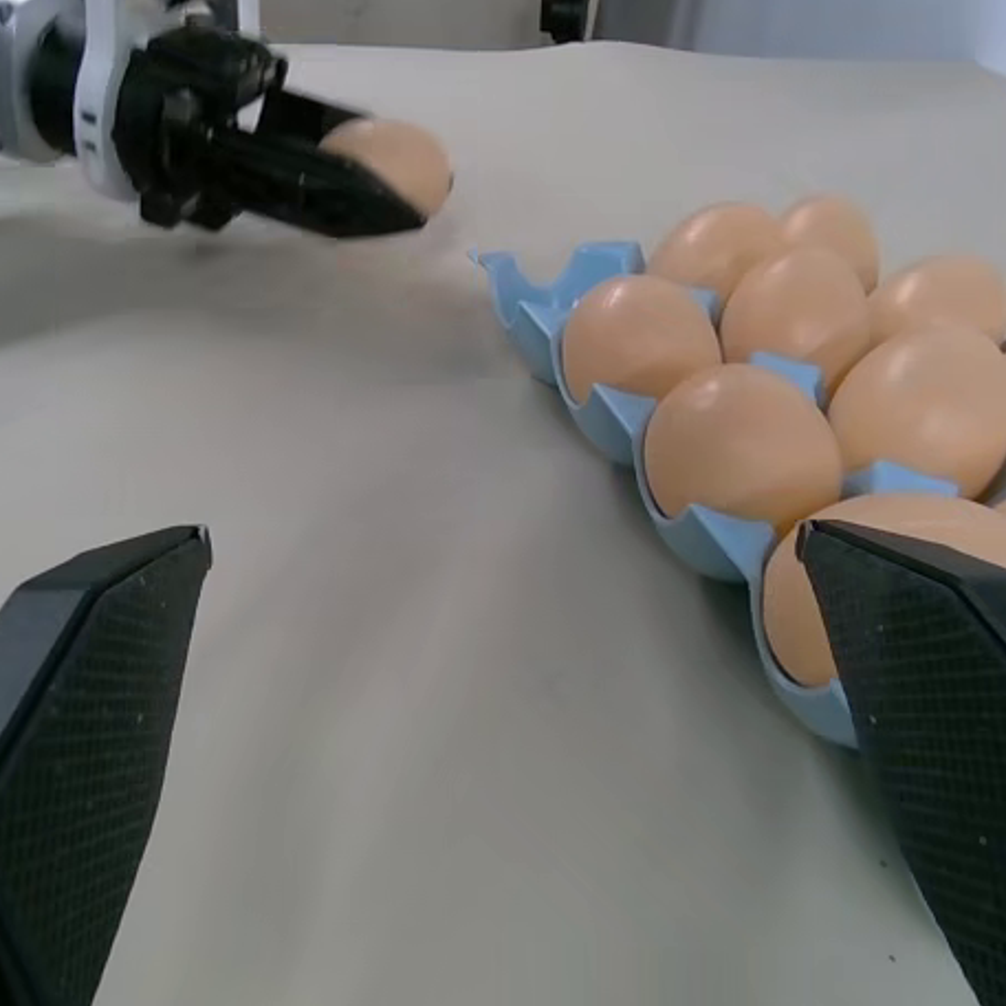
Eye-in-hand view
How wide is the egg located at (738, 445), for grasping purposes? 4.2 centimeters.
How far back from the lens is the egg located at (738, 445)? 18.5 centimeters.
